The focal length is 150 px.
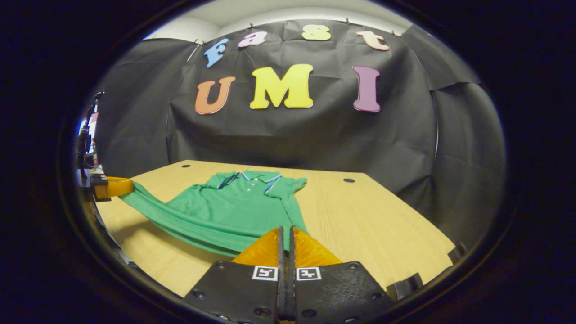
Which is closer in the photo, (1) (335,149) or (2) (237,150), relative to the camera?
(1) (335,149)

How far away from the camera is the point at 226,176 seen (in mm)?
551

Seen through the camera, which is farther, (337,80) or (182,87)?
(182,87)

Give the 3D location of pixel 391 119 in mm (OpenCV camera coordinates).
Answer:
(559, -284, 598)

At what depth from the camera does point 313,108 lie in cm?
68.2

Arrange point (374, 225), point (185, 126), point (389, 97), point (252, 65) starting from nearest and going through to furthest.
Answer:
point (374, 225) → point (389, 97) → point (252, 65) → point (185, 126)

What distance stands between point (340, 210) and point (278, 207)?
0.568 feet

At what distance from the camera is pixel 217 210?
0.324 metres

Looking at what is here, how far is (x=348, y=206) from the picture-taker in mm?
386

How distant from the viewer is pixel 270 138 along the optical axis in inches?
30.19

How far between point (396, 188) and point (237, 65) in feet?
4.246

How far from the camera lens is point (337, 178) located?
644 mm

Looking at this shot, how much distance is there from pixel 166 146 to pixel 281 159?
34.93 inches

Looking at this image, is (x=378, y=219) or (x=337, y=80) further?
(x=337, y=80)

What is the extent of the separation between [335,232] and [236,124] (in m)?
0.778

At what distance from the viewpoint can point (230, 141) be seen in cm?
80.2

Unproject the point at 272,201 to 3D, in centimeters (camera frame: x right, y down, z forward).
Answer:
(-4.7, 11.5, 40.0)

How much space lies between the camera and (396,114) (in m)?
0.578

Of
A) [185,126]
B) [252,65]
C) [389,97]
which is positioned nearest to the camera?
[389,97]

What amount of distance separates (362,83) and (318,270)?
85.3 centimetres

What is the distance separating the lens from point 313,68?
61.9cm

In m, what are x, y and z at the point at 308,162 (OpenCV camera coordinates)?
(0.111, -0.021, 0.784)

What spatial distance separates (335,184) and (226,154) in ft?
2.180
